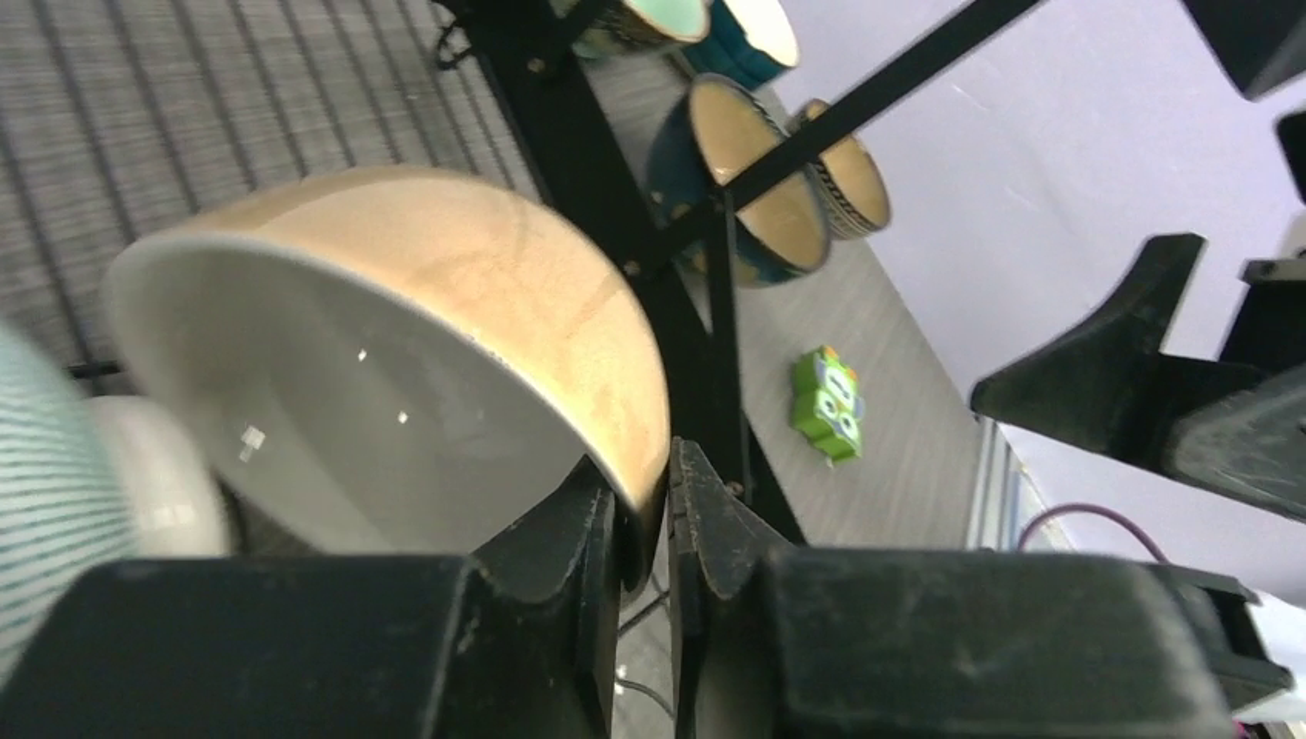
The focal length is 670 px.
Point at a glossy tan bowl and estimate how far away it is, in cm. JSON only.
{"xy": [382, 331], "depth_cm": 15.5}
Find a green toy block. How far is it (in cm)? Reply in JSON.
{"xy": [827, 411], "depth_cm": 41.4}
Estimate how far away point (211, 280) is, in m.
0.12
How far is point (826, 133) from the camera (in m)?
0.21
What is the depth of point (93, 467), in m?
0.09
